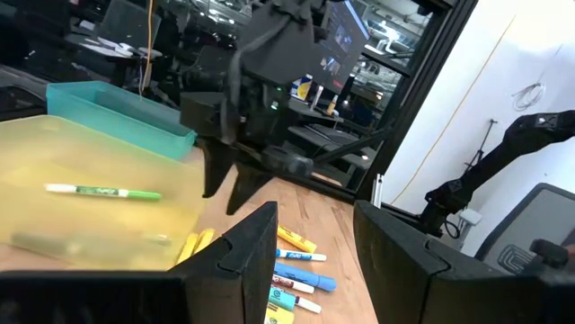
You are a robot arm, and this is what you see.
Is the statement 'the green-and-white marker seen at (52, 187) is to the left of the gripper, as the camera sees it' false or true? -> true
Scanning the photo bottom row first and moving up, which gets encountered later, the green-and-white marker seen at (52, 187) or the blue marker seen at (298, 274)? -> the green-and-white marker
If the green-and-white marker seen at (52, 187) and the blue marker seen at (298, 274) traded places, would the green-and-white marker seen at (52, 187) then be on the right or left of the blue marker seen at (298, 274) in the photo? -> right
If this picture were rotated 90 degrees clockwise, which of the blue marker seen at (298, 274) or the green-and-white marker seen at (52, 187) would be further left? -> the blue marker
